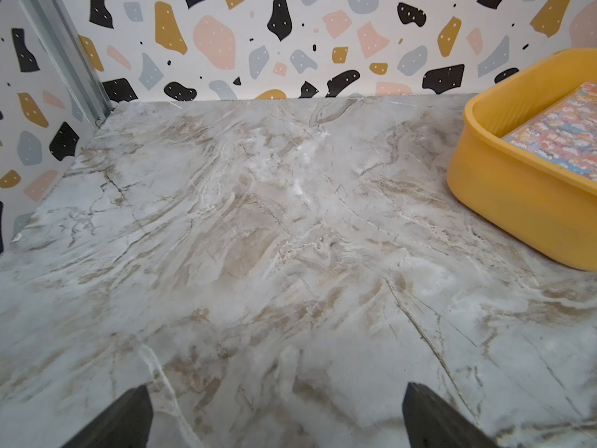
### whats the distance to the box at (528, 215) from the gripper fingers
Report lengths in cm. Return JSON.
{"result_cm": 21.7}

